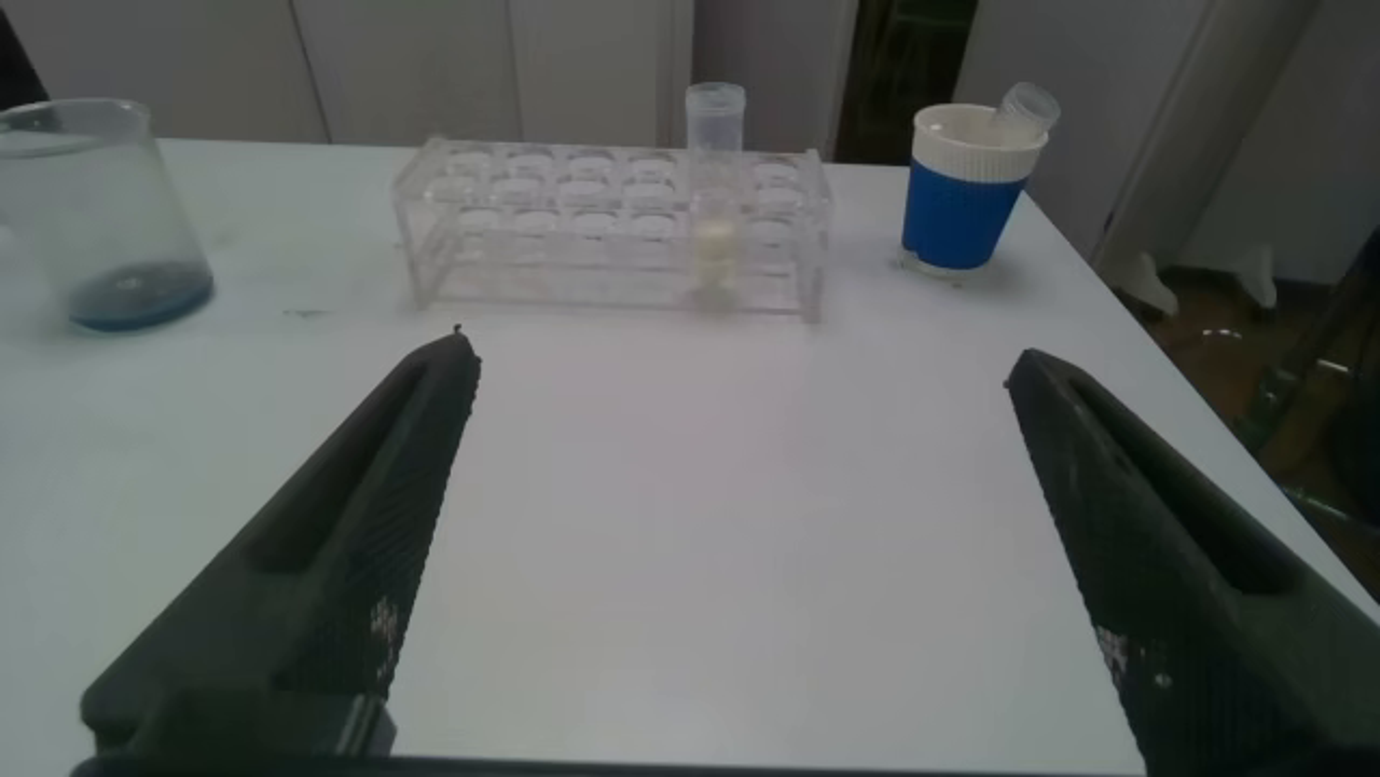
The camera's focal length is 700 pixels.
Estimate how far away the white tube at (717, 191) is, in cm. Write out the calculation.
Real size ≈ 12.4 cm
Edges: (715, 82), (720, 309)
Size in the image = √((720 - 715)² + (309 - 82)²) = 227 px
Distance = focal length · real size / size in the image = 700 · 12.4 / 227 = 38.2 cm
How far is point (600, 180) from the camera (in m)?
0.41
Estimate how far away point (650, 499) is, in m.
0.30
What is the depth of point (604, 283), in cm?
42.1
